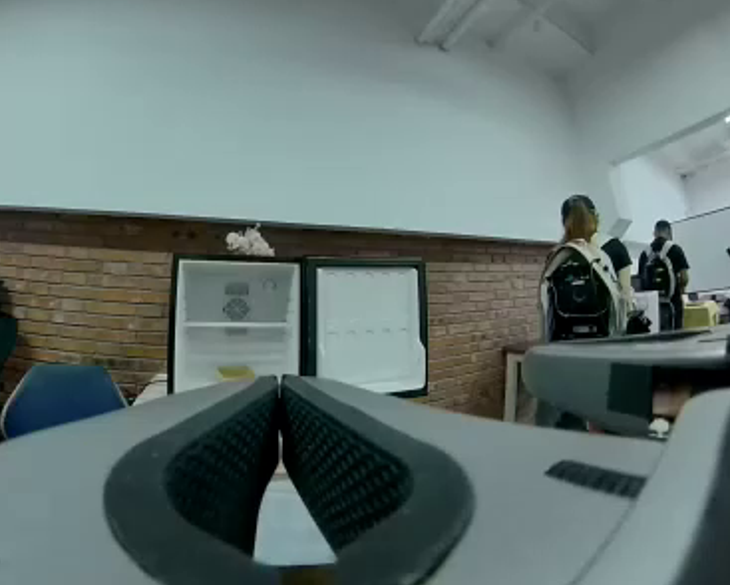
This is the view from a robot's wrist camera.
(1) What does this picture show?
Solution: A gripper's dark-tipped jaws point toward an open mini fridge by a brick wall, with people standing off to the right.
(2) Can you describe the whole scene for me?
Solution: This is a room with a brick lower wall and a pale, plain surface above it, seen from just behind a gripper. A small fridge stands with its door wide open, with a bunched-up whitish thing on top and a blue chair off to the left. On the right, people wearing backpacks stand facing away from the camera.
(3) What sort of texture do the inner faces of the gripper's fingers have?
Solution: They are covered in a fine grid of small raised bumps.
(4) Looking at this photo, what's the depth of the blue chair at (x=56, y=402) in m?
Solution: 0.70
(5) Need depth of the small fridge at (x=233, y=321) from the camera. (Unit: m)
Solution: 1.08
